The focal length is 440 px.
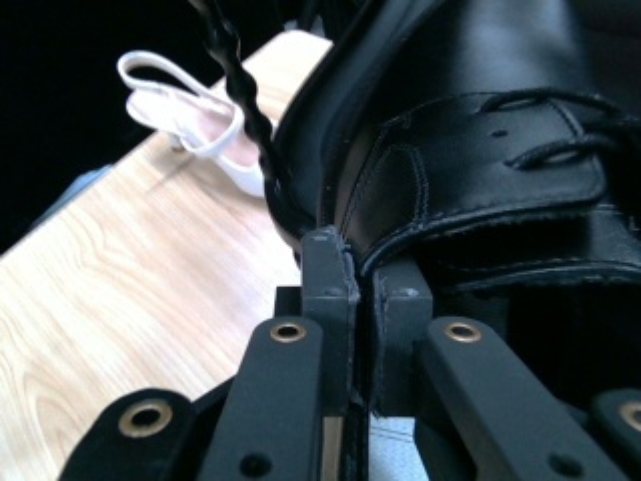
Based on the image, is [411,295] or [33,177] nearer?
[411,295]

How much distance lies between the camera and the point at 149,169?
47.0 cm

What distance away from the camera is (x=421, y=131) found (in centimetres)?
11.2

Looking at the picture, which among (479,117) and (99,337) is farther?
(99,337)

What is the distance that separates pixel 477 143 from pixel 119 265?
15.13 inches

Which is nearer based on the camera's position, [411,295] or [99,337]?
[411,295]

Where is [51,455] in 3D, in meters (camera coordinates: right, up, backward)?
(-0.201, -0.161, -0.319)

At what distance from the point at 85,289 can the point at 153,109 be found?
0.181m

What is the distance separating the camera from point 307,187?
0.268 m

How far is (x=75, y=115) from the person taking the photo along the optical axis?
0.753 m

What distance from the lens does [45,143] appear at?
2.382 ft

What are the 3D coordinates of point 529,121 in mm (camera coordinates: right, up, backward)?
(46, 26, -96)

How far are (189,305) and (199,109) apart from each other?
19.2 cm

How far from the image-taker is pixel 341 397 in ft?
0.272

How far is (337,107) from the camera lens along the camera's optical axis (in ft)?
0.912

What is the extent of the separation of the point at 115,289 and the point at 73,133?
50.8cm

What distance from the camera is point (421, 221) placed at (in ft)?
0.286
